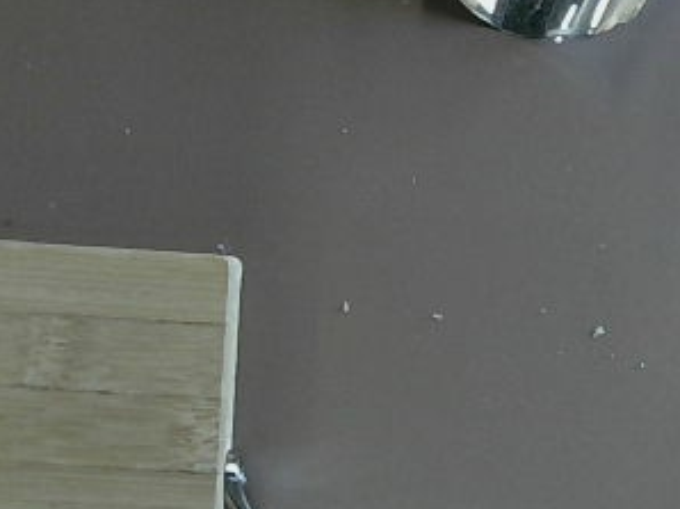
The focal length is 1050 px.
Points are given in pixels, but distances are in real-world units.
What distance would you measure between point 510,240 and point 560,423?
61 millimetres

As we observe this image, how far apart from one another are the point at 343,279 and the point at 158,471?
8.0cm

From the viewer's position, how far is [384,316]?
0.335m

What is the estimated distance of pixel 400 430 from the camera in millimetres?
335

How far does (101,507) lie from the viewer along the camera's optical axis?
32.4 cm

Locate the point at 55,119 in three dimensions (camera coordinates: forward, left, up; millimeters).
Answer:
(341, 87, 42)

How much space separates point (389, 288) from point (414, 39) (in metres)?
0.079

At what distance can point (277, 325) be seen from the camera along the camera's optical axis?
0.337 meters

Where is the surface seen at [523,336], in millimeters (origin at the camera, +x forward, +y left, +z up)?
(332, -58, -26)

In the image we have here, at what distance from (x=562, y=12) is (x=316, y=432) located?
0.499ft

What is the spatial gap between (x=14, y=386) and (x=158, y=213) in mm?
66

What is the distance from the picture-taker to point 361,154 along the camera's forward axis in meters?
0.335

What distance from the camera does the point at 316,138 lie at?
336 millimetres

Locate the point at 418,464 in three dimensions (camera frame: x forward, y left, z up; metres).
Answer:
(0.335, -0.025, -0.067)

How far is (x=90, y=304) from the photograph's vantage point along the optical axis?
324 mm

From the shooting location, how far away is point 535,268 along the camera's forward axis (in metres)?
0.332

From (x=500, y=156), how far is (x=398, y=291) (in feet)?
0.177

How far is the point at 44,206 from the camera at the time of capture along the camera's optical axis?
1.120 ft
